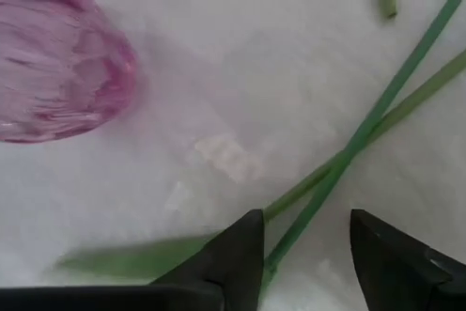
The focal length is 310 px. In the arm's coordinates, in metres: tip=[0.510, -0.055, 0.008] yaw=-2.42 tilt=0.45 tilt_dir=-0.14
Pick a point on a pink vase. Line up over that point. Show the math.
Pink vase: at (54, 57)
Going straight down, the gripper lands at: (307, 224)
Offset right in the image ≈ -0.068 m
Offset up in the image ≈ 0.054 m
Image right, in the arm's axes = (cos(yaw), sin(yaw)) = (cos(-2.42), sin(-2.42)) = (-0.751, -0.661)
Image up, in the arm's axes = (-sin(yaw), cos(yaw)) = (0.661, -0.751)
Move = offset right × image right + offset up × image up = -0.068 × (-0.751, -0.661) + 0.054 × (0.661, -0.751) = (0.087, 0.004) m
New position = tip + move = (0.510, -0.055) + (0.087, 0.004) = (0.597, -0.051) m
Length of the move = √(0.087² + 0.004²) = 0.087 m
Lined up before the move (within 0.02 m)? 0.087 ≥ 0.02, so no
